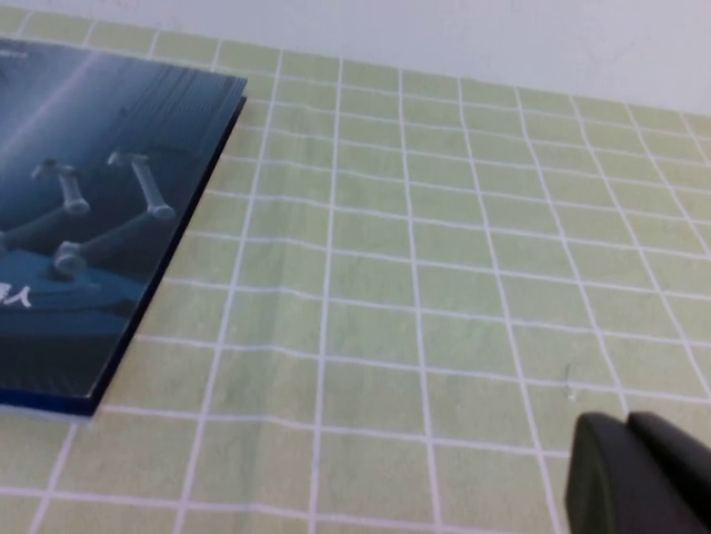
The 3D distance between the spot at (431, 369) and the spot at (198, 186) comes to 0.167 m.
Depth-wise, the spot at (551, 26) exceeds the spot at (198, 186) by 0.149 m.
From the viewpoint of this photo, the spot at (107, 203) is 0.349 m away.
